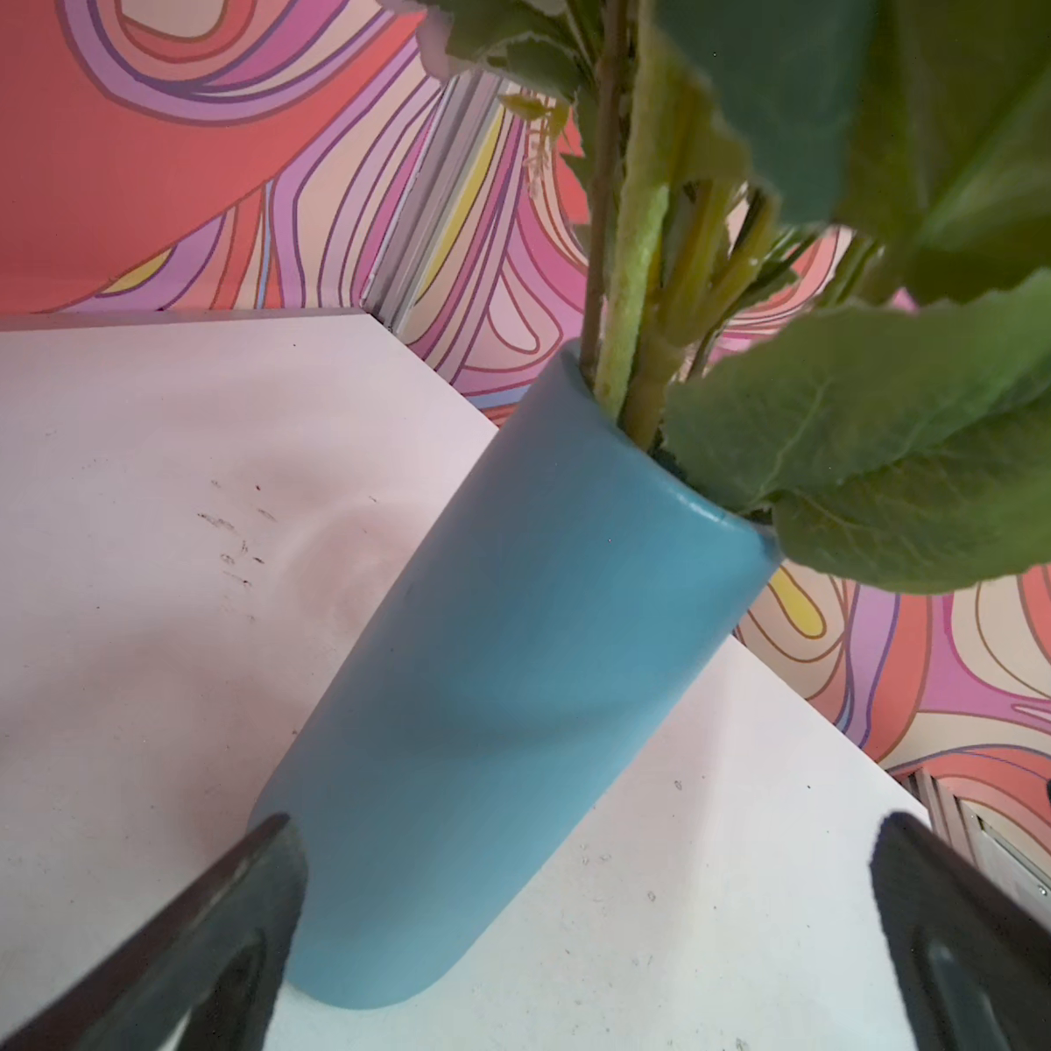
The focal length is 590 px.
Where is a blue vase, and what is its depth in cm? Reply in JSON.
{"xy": [580, 581], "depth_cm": 12.5}
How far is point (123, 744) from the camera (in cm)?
22.0
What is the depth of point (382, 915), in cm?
17.4
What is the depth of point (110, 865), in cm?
19.5
